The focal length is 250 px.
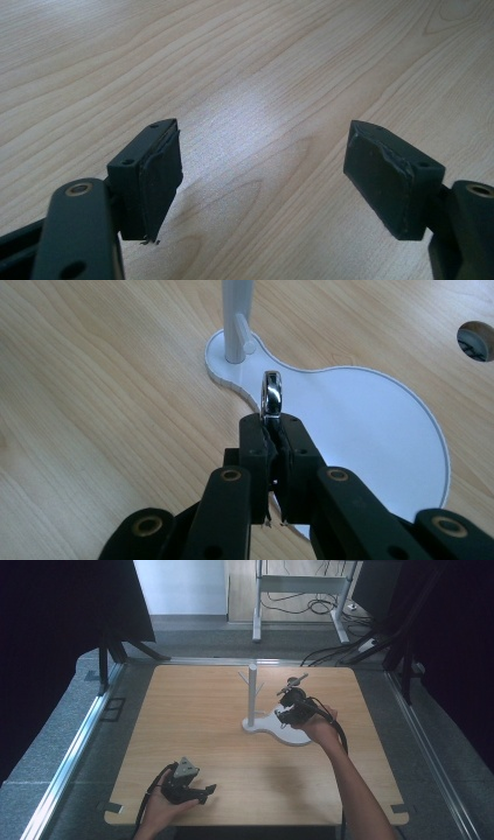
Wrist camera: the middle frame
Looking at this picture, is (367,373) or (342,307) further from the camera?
(342,307)

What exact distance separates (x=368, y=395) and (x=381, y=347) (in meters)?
0.065

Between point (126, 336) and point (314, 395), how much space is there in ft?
0.642

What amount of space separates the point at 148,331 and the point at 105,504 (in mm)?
171

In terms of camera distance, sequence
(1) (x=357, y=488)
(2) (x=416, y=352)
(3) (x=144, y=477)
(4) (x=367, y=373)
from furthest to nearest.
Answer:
1. (2) (x=416, y=352)
2. (4) (x=367, y=373)
3. (3) (x=144, y=477)
4. (1) (x=357, y=488)

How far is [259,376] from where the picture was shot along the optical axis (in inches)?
9.37

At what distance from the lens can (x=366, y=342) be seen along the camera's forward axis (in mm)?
266

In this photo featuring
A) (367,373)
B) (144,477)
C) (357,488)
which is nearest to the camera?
(357,488)

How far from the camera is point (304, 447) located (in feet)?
0.271

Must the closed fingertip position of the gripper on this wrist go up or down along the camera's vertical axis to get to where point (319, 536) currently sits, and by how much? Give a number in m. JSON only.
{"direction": "down", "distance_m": 0.026}

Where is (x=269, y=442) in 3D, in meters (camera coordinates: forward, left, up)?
(0.097, -0.009, -0.009)

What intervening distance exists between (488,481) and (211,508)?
0.978ft

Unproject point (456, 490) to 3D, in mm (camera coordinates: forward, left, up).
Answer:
(234, -196, -66)

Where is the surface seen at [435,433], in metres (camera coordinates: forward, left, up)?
(0.233, -0.175, -0.013)

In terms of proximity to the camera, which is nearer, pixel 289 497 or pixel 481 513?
pixel 289 497

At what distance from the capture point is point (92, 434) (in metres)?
0.231

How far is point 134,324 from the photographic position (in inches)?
10.21

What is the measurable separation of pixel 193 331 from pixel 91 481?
6.77 inches

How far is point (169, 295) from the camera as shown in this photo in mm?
269

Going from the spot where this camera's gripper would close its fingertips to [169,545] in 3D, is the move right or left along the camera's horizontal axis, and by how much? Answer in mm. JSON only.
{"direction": "left", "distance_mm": 25}

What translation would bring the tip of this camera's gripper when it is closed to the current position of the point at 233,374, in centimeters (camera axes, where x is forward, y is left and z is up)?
(12.5, 2.1, 4.8)

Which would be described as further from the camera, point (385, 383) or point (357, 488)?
point (385, 383)

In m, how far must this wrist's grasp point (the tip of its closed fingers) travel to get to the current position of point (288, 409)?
0.124

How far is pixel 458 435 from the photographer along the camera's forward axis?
0.809 ft

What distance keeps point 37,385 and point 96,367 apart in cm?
5.5

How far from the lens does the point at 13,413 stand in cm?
23.3

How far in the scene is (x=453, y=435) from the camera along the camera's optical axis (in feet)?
0.808
